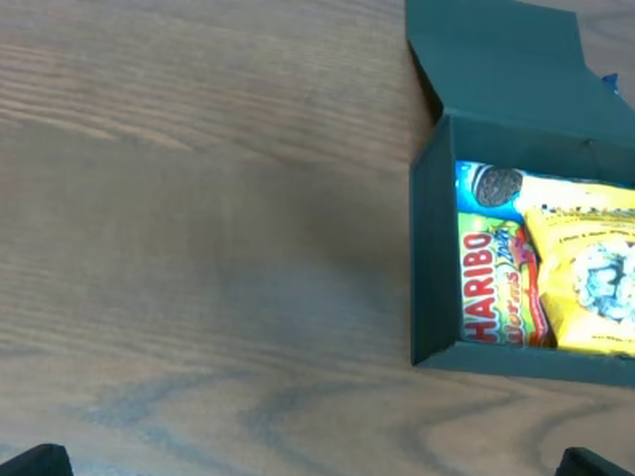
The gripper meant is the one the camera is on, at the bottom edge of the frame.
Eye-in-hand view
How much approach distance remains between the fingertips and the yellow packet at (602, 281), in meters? roughly 0.279 m
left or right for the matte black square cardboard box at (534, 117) right
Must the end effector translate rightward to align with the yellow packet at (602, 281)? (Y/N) Y
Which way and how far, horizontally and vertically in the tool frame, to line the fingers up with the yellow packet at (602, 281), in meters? right 0.219 m, down 0.093 m
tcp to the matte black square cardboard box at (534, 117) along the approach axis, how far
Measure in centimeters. roughly 36.9 cm
